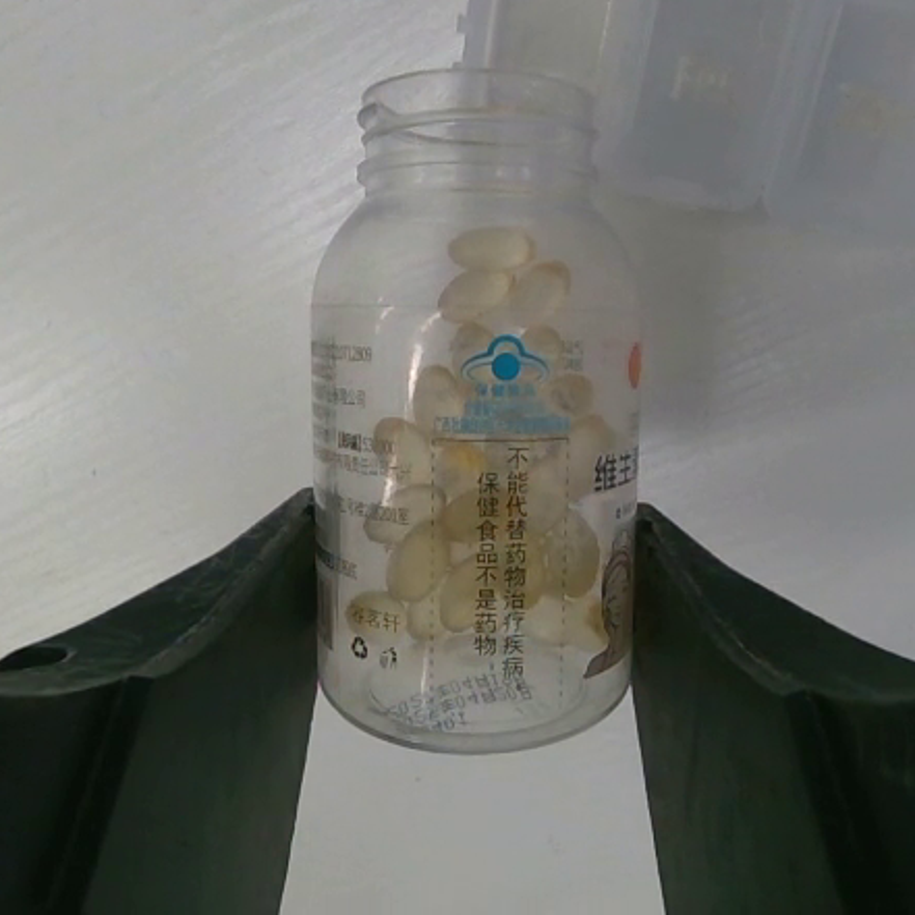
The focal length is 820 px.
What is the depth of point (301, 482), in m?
0.208
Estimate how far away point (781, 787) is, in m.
0.062
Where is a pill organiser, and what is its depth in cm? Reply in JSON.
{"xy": [716, 65], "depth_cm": 15.7}
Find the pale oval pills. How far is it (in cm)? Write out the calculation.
Position in the image: (492, 247)
Edge pixels: (449, 250), (530, 250)
Size in the image = 530 − 449 = 81 px
Real size ≈ 1.1 cm
Depth = focal length × real size / size in the image = 820 × 1.1 / 81 = 11.1 cm
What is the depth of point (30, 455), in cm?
21.6
